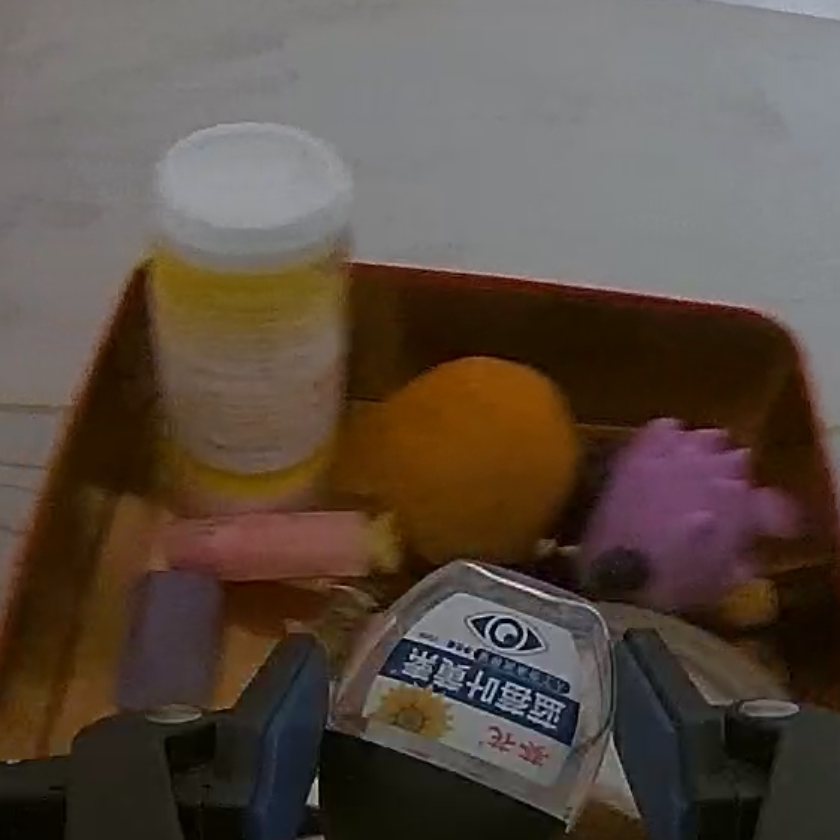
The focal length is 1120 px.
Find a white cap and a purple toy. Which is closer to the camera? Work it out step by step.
White cap: at (235, 189), depth ≈ 22.9 cm
Purple toy: at (674, 526), depth ≈ 26.1 cm
Comparison: 22.9 < 26.1
Closer to the camera: white cap
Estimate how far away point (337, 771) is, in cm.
15.0
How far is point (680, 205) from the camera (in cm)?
43.7
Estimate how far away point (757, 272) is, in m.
0.414
